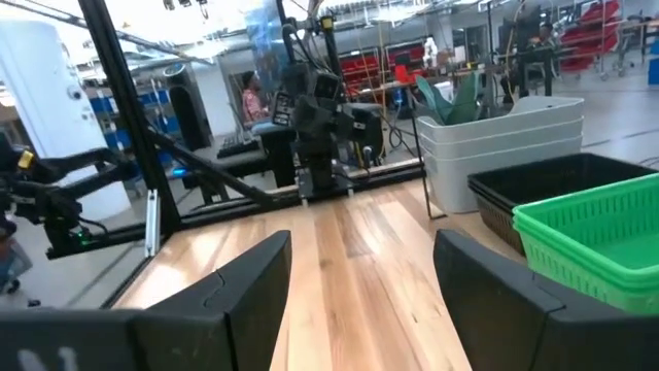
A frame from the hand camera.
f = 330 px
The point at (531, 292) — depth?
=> Approximately 2.6 inches.
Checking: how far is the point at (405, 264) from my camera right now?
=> That's 17.9 inches.
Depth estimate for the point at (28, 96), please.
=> That's 104.1 inches.
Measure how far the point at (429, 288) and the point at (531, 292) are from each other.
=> It comes to 13.8 inches.
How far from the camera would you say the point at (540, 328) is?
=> It's about 2.3 inches away.
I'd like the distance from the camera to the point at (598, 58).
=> 173.4 inches or so.
